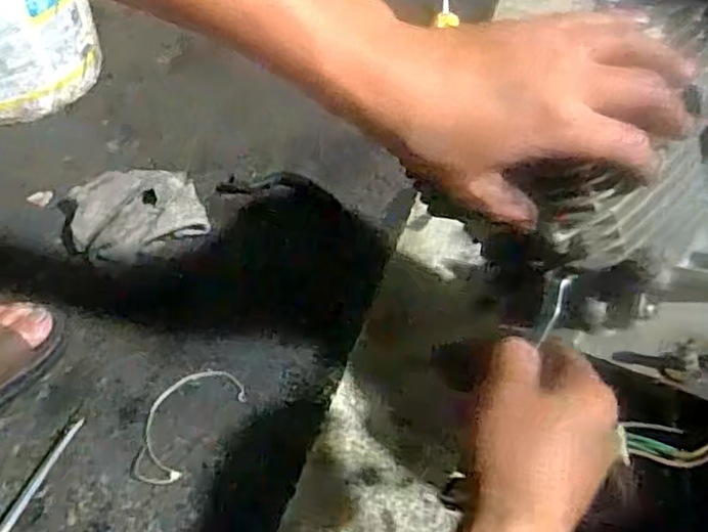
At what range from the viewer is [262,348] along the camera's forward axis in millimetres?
647

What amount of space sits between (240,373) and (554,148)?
384 mm

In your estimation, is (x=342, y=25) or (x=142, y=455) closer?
(x=342, y=25)

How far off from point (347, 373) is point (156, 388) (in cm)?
16.8

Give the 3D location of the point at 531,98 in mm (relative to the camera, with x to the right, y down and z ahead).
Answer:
(82, -78, 328)

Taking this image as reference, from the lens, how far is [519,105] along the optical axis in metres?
0.327

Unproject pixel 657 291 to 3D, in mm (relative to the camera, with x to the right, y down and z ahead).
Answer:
(169, 14, 394)

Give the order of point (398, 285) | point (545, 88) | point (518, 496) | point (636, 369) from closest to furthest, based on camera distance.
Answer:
point (518, 496)
point (545, 88)
point (636, 369)
point (398, 285)

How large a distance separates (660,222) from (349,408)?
294mm

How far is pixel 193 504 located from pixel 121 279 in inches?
10.06

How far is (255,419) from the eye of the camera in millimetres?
598

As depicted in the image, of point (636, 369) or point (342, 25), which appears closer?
point (342, 25)

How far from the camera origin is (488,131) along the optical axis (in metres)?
0.327

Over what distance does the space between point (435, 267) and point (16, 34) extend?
532mm

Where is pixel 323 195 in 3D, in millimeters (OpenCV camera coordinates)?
(-33, -76, 766)

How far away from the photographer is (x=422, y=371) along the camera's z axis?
62.3 cm

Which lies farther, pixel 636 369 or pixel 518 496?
pixel 636 369

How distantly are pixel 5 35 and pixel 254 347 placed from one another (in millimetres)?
464

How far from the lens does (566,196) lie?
1.242ft

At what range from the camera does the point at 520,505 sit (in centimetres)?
29.8

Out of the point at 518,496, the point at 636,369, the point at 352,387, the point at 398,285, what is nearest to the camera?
the point at 518,496

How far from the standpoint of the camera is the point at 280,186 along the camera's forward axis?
776mm

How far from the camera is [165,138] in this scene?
2.753ft
